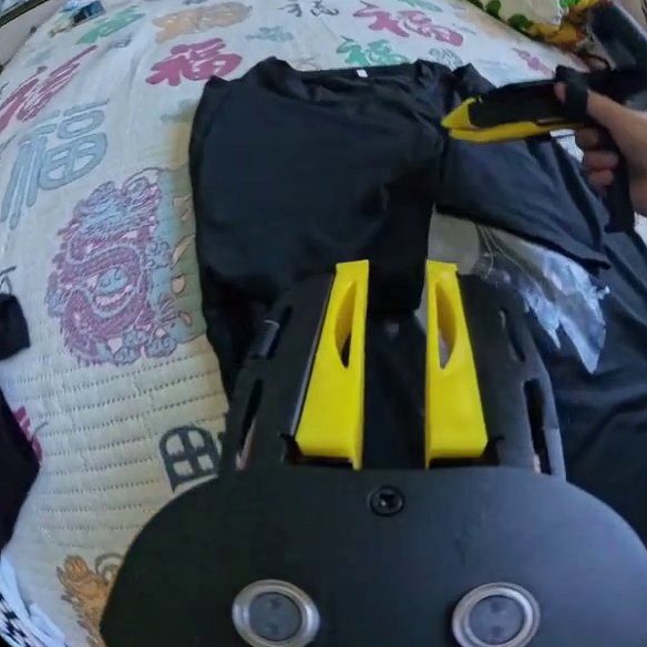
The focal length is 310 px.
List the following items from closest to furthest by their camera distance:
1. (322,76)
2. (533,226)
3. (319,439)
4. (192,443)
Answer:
(319,439)
(192,443)
(533,226)
(322,76)

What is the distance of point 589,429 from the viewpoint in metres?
0.20

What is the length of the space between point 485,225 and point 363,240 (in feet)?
0.39

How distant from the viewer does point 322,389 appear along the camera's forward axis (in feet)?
0.26

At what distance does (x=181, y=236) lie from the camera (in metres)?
0.24

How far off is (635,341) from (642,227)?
223 millimetres

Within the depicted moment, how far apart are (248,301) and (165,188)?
0.14 meters

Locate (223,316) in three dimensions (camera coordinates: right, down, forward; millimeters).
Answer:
(-69, -3, 215)

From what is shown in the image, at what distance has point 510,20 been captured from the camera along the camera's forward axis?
1.638 ft

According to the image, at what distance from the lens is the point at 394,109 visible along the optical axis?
28.8 centimetres

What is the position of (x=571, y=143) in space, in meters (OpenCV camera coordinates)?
(0.374, -0.266, 0.317)

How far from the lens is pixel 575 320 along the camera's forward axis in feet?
0.74

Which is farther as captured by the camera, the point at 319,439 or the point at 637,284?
the point at 637,284

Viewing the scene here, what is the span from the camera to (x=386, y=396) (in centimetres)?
20.5

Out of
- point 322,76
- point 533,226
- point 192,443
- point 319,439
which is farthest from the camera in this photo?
point 322,76

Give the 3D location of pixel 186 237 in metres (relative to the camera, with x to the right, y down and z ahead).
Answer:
(-0.114, -0.064, 0.240)

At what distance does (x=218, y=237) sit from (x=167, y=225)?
0.06 m

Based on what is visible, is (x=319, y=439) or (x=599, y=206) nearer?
(x=319, y=439)

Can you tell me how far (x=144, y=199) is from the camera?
25.0 cm

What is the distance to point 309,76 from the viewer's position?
0.31 m

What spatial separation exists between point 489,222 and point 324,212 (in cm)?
15.1

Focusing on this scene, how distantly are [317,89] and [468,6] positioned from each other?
0.83m

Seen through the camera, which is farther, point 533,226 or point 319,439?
point 533,226
